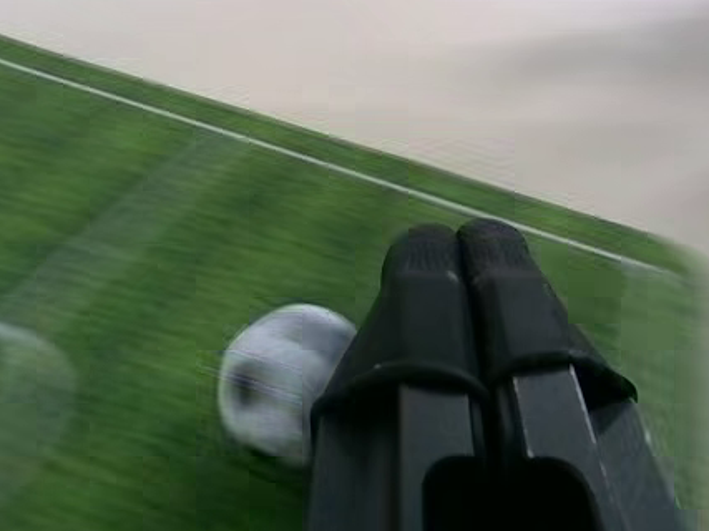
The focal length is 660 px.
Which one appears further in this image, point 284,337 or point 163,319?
point 163,319

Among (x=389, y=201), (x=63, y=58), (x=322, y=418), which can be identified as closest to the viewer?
(x=322, y=418)

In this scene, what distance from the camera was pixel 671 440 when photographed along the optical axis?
0.108 meters

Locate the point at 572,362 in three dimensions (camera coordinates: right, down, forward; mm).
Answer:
(22, 10, 66)

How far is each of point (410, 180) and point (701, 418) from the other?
0.080 m

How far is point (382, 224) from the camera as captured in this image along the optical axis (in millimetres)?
144

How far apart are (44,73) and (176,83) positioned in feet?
0.122

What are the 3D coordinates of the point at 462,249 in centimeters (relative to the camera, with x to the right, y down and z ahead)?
(1.5, -0.2, 8.7)

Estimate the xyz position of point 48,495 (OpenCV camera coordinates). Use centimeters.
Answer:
(-4.4, 3.3, 10.0)

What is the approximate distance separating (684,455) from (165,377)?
8.7 cm

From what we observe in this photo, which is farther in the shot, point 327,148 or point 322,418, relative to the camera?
point 327,148

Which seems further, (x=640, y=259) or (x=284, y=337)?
(x=640, y=259)

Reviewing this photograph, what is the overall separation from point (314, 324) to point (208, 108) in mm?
96

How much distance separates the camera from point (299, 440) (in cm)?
8.9

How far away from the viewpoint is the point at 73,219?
14.3 centimetres

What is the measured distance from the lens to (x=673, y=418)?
11.1 centimetres

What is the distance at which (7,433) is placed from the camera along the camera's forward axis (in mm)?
108

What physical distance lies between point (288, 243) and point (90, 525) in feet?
0.208

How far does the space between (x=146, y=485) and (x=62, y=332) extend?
0.036m

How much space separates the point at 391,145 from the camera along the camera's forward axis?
16.7 cm

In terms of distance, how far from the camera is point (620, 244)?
0.143 meters

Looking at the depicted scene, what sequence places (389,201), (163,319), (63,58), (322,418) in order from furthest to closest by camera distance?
1. (63,58)
2. (389,201)
3. (163,319)
4. (322,418)

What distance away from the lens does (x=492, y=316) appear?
72 mm
